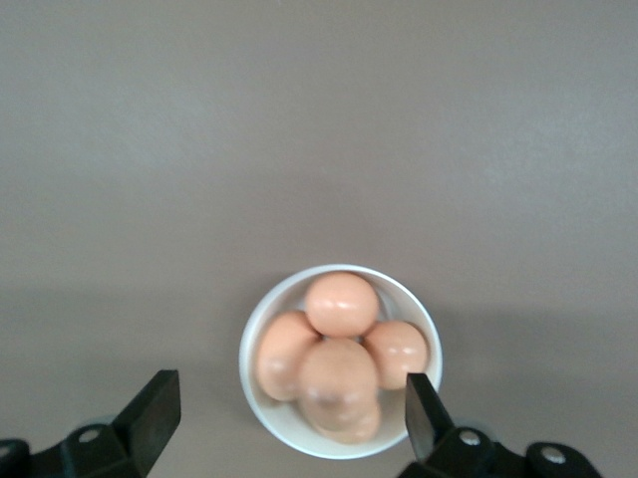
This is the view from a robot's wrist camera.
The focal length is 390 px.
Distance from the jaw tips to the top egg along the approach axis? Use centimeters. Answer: 6.0 cm in the pointing direction.
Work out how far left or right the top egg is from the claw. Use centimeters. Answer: 2.3 cm to the right, more or less.
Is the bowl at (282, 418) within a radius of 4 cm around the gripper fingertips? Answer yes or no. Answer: No.
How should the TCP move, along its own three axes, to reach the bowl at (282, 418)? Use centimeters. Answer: It's 1.3 cm to the left, 5.9 cm down and 6.7 cm forward in the gripper's frame.
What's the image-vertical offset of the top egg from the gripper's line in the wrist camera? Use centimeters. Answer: Estimate: 1.7 cm up.
